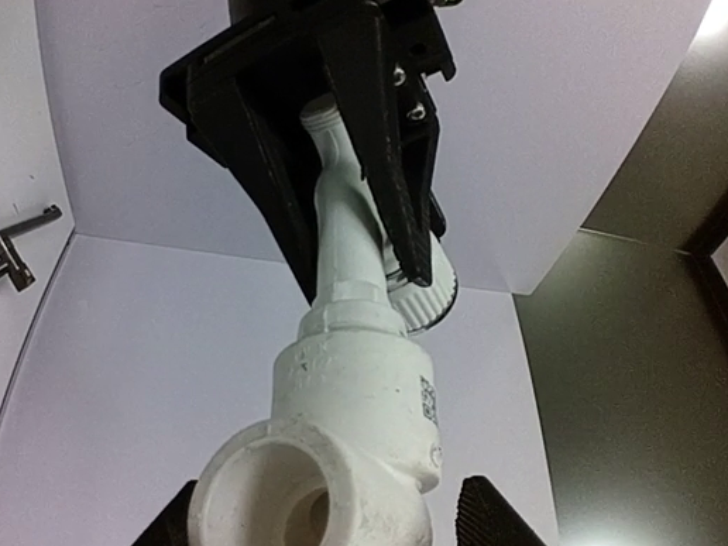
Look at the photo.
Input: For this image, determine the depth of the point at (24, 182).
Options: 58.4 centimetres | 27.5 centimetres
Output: 58.4 centimetres
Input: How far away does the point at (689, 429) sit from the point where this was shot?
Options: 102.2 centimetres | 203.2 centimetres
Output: 102.2 centimetres
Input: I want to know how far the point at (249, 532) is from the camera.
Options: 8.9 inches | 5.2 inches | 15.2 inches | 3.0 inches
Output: 3.0 inches
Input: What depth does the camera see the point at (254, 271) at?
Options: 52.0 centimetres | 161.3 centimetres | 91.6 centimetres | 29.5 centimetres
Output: 91.6 centimetres
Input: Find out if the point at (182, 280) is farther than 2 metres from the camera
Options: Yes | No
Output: No
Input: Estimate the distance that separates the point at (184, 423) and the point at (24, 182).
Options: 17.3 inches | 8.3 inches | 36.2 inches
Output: 17.3 inches
